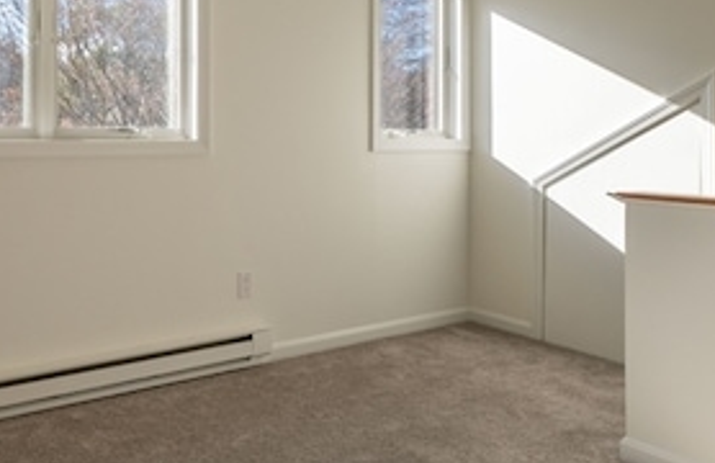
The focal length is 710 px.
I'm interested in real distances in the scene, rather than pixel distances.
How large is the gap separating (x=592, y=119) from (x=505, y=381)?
143 centimetres

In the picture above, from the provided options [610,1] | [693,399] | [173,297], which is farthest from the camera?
[610,1]

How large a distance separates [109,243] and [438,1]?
264cm

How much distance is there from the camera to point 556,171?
4.19 m

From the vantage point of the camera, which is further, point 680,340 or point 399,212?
point 399,212

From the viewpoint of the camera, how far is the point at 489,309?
461 cm

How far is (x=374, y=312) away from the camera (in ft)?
13.8

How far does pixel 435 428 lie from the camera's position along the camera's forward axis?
3.02 metres

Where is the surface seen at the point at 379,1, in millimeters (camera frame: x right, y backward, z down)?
(102, -4054, -1305)

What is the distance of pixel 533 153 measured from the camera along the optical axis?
169 inches

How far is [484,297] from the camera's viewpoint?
4.63m

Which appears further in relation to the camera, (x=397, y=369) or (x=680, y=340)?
(x=397, y=369)

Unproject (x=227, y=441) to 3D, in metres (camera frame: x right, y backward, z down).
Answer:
(-0.50, -2.71, 0.77)

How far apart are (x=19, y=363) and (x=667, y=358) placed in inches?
92.5

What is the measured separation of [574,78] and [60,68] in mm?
2673

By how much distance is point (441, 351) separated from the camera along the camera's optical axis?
406 cm

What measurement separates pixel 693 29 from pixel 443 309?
1.96 meters

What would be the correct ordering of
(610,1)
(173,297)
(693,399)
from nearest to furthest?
(693,399), (173,297), (610,1)

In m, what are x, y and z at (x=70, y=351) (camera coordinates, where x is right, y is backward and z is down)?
(-1.23, -2.92, 0.52)

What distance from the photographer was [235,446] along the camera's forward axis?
2.67 metres

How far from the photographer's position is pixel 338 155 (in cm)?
394

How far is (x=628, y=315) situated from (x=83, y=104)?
2268 mm

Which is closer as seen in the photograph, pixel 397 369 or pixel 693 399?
pixel 693 399
